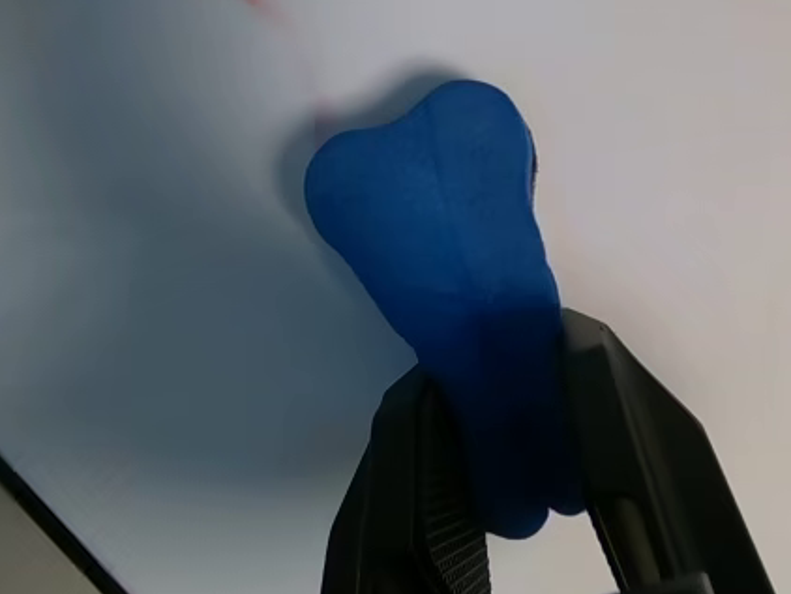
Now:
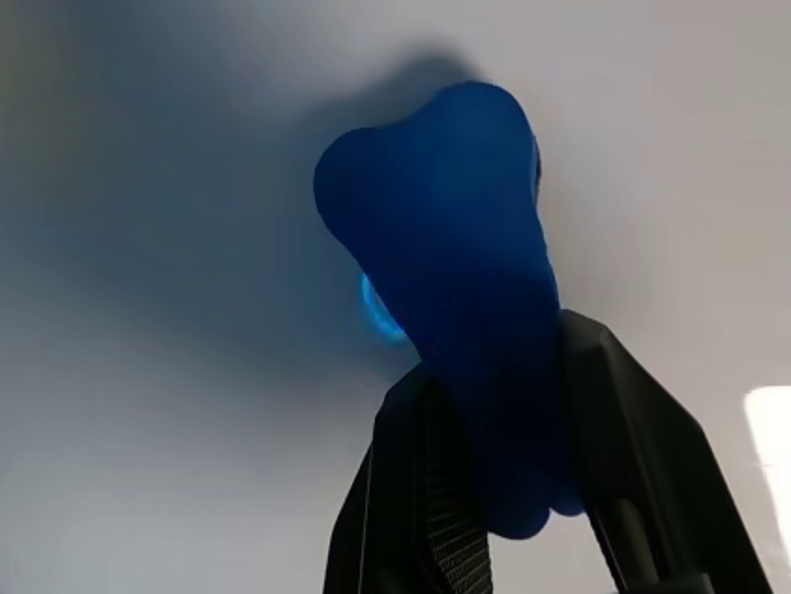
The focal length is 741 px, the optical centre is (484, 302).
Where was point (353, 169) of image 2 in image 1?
moved
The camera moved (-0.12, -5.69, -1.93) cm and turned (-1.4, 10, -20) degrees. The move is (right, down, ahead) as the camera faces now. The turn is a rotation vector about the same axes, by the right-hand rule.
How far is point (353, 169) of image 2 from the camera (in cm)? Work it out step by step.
Match in image 1: it moved, so can't triangulate
Depth ≈ 12.0 cm
